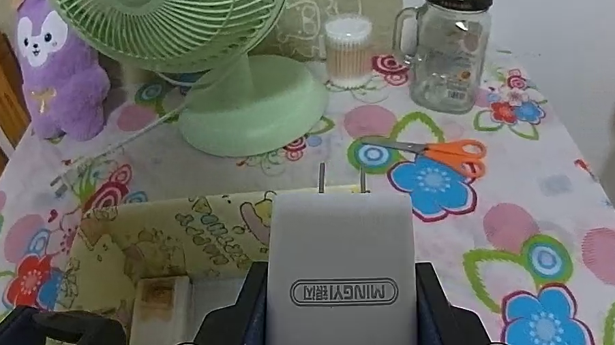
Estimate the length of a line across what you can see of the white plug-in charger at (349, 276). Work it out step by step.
Actual size ~ 3.8 cm
Edges: (268, 276), (414, 276)
Apparent size = 414 - 268 = 146 px
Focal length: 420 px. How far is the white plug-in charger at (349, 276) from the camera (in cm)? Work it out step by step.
Depth = focal length * actual size / apparent size = 420 * 3.8 / 146 = 10.9 cm
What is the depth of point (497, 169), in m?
0.398
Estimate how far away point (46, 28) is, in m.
0.385
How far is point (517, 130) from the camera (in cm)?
43.9
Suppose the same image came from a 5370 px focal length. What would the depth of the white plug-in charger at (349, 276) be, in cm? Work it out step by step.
Depth = focal length * actual size / apparent size = 5370 * 3.8 / 146 = 139.8 cm
